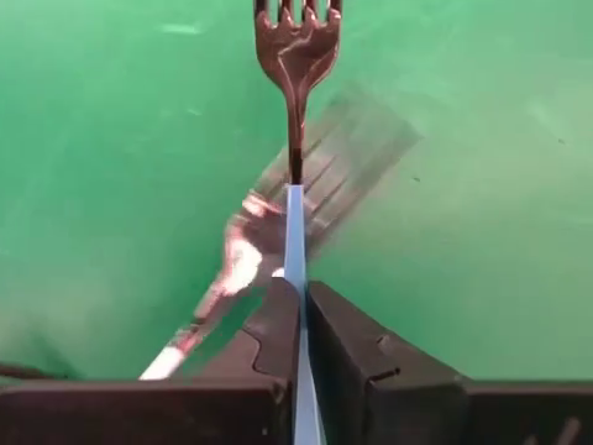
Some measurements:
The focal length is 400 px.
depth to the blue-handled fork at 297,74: 102 mm
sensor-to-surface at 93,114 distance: 128 mm
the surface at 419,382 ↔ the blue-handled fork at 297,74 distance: 77 mm
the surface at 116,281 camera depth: 129 mm
